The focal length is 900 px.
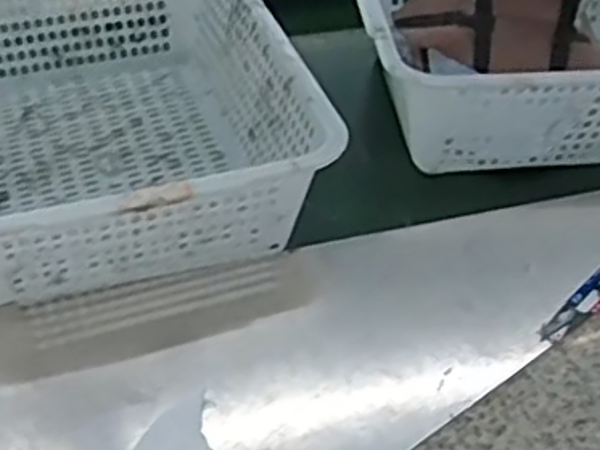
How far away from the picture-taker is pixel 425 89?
71.1 cm

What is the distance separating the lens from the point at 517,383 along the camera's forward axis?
0.56 metres

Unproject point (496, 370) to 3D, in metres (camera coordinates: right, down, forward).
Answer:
(0.127, 0.095, 0.587)

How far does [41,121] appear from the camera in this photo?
2.741 ft

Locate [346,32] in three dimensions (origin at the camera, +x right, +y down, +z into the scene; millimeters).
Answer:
(42, -175, 858)

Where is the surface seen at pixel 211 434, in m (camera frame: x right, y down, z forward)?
(-0.054, 0.129, 0.540)

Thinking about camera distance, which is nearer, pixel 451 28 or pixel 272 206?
pixel 272 206

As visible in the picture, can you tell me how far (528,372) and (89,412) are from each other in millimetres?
276

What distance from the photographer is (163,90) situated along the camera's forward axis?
0.88m

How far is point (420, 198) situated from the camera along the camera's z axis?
78.0 centimetres

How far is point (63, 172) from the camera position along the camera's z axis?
778 mm

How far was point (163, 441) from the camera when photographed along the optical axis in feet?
1.75

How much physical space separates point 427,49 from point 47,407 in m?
0.47

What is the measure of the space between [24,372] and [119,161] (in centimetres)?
23.1

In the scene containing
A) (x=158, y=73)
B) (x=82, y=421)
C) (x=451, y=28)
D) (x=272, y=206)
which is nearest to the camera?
(x=82, y=421)

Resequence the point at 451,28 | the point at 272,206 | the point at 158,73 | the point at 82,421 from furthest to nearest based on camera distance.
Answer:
the point at 158,73 → the point at 451,28 → the point at 272,206 → the point at 82,421

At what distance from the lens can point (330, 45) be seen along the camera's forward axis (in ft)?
2.82

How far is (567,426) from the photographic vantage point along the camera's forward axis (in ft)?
1.75

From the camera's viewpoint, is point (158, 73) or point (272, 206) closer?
point (272, 206)

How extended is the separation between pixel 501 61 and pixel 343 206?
19.0cm

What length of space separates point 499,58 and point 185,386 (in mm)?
437

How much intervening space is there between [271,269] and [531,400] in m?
0.21
